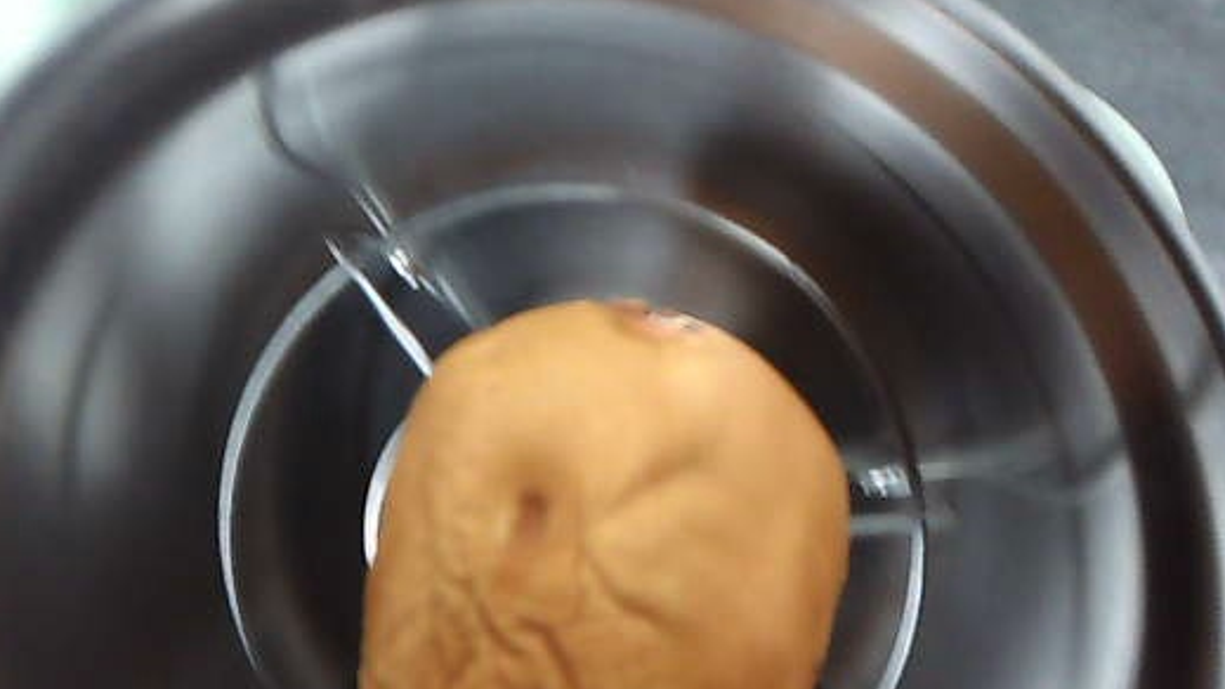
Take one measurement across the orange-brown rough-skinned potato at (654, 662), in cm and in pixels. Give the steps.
Physical size ≈ 4.1 cm
Edge pixels: (365, 649), (817, 670)
Size in the image = sqrt((817 - 365)^2 + (670 - 649)^2) = 452 px
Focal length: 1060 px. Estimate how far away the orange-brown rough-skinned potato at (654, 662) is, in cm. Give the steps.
Depth = focal length * physical size / size in the image = 1060 * 4.1 / 452 = 9.6 cm
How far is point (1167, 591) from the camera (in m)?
0.13
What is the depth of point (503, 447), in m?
0.09
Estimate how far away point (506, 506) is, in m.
0.09
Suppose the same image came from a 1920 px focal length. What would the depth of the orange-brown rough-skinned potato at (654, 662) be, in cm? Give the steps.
Depth = focal length * physical size / size in the image = 1920 * 4.1 / 452 = 17.4 cm
